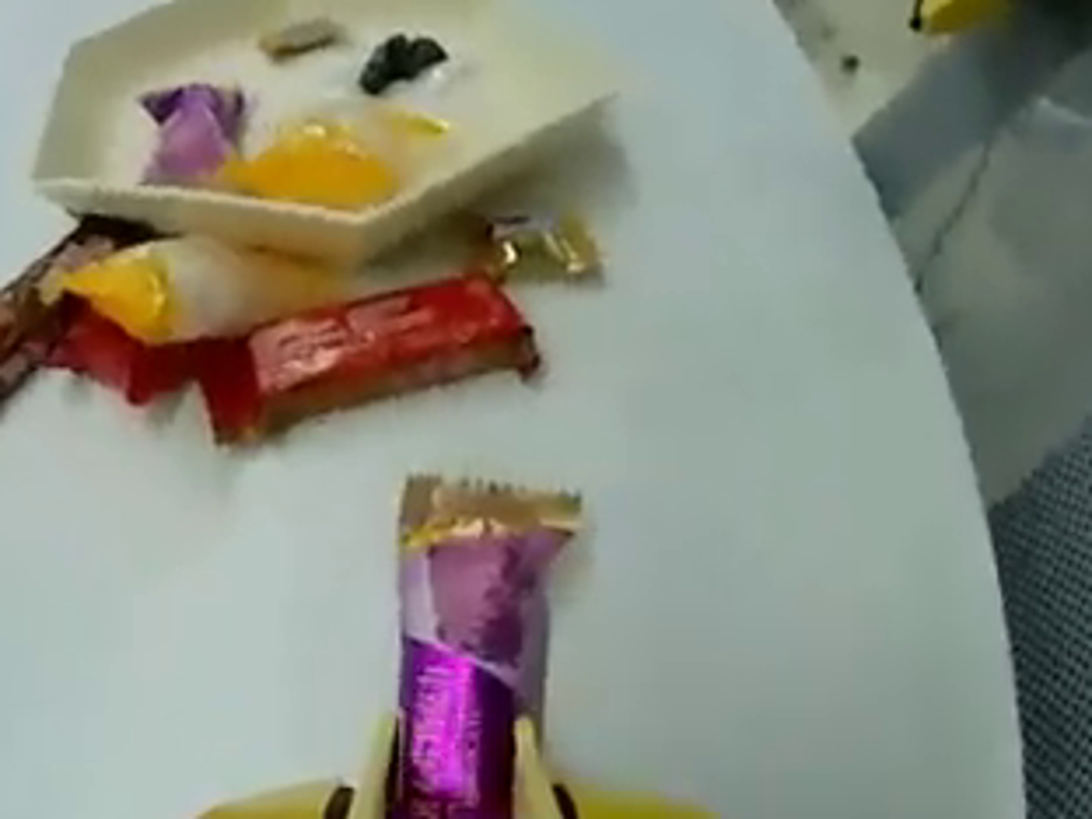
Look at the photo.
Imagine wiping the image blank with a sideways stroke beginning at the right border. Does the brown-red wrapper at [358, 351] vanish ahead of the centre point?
no

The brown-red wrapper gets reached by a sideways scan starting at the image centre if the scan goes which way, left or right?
left

